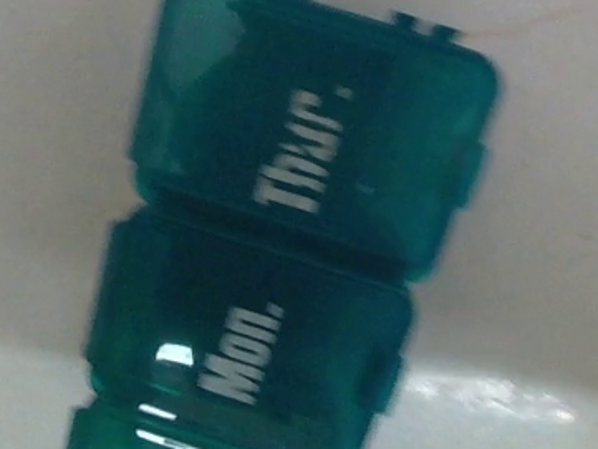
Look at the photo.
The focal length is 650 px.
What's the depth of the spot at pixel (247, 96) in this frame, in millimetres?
approximately 75 mm
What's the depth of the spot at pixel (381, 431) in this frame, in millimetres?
approximately 111 mm
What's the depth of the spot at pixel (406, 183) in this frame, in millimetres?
approximately 76 mm
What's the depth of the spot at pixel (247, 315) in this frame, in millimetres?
approximately 82 mm
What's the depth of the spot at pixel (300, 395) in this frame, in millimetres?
approximately 85 mm
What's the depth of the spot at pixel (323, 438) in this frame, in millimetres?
approximately 87 mm
